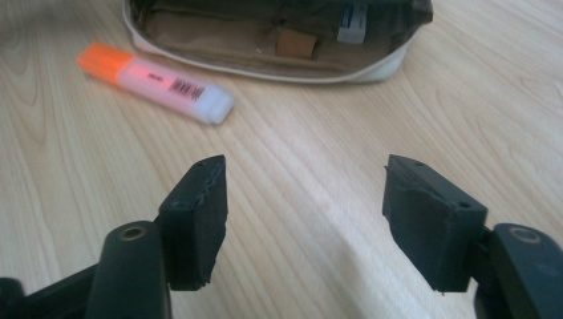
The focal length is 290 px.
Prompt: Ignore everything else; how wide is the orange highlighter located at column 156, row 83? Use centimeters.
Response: 2.4 cm.

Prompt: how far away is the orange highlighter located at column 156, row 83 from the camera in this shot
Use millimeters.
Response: 190 mm.

